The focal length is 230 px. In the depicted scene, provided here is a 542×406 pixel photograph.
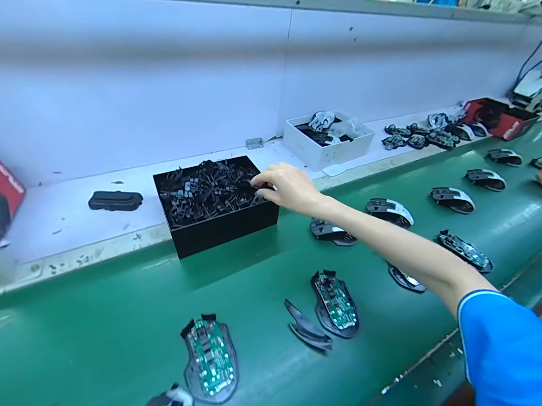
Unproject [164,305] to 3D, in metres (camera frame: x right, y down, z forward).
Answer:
(-0.350, 0.336, 0.763)

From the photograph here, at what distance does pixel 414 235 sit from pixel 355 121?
54.0 centimetres

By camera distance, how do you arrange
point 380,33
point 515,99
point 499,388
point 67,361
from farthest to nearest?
1. point 515,99
2. point 380,33
3. point 67,361
4. point 499,388

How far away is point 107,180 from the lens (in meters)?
0.607

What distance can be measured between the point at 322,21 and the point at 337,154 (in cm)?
86.6

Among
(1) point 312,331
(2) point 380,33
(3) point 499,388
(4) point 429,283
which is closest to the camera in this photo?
(3) point 499,388

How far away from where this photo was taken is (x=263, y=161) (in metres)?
0.786

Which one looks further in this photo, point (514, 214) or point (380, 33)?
point (380, 33)

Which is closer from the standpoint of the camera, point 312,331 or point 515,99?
point 312,331

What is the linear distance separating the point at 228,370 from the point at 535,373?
0.334m

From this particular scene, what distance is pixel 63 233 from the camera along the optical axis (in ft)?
1.587

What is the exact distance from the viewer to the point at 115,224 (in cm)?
51.2

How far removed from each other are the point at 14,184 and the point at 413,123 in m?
1.307

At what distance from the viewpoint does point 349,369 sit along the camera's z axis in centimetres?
36.4

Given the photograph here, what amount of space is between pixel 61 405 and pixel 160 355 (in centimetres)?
24.4

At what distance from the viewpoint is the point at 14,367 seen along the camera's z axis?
1.532ft

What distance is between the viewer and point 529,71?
1.502 meters

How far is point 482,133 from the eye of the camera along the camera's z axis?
100.6 centimetres

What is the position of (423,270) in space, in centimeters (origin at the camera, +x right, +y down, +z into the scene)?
(21.0, 9.3, 32.0)

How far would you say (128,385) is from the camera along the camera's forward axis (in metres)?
0.626

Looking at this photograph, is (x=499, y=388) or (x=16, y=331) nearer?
(x=499, y=388)

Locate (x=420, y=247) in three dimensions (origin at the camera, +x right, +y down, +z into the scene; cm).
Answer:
(20.6, 6.1, 32.1)

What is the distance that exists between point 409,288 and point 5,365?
81.3cm
